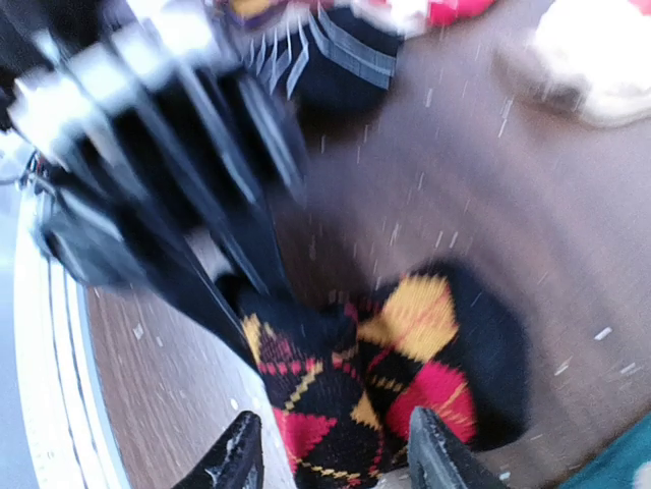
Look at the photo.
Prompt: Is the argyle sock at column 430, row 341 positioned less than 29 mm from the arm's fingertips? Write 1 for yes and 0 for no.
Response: 0

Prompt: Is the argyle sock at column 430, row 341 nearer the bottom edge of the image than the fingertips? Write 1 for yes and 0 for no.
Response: 0

